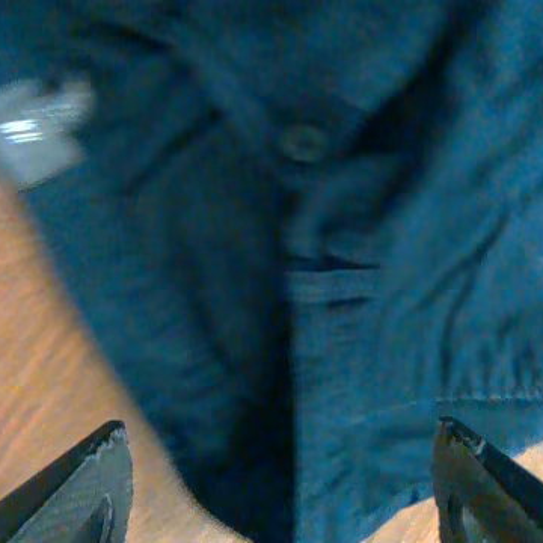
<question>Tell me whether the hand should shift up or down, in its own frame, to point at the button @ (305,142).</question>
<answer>Up</answer>
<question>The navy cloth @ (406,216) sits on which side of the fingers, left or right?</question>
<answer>Right</answer>
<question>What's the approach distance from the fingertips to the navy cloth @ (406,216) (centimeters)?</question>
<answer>Roughly 13.5 centimeters</answer>
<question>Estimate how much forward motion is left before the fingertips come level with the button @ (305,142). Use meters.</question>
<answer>Roughly 0.151 meters</answer>
